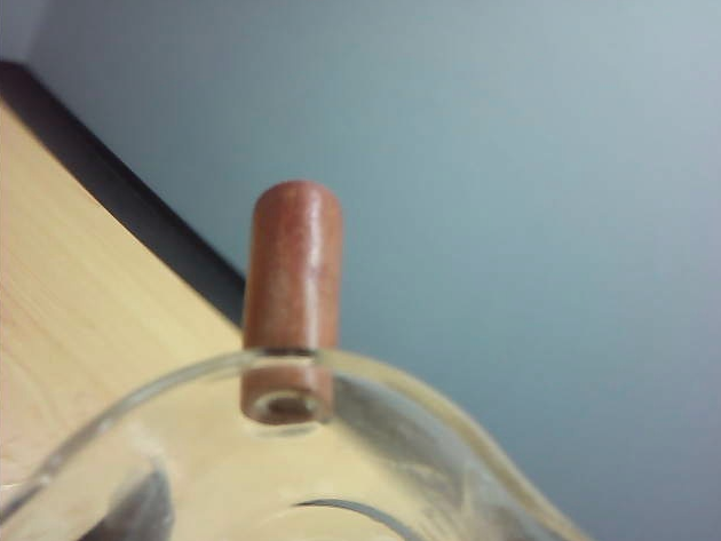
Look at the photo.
### Now determine: the point at (433, 63) or the point at (258, 134), which is farther from the camera?
point at (258, 134)

### Estimate the camera's range to the point at (349, 98). Give it in meters. Leave out the unit.
1.53

### Depth reading at the point at (502, 374), in meters? Leave out the unit.
1.51

### How far into the scene is the point at (619, 461), counting from the camera, in meters? Leave out the unit.
1.41

### Of the point at (92, 310) and the point at (658, 264), which sits deeper in the scene?
point at (658, 264)

### For the log: distance between the point at (433, 63) and the point at (619, 461), in meters? Leave out the unit.
1.18

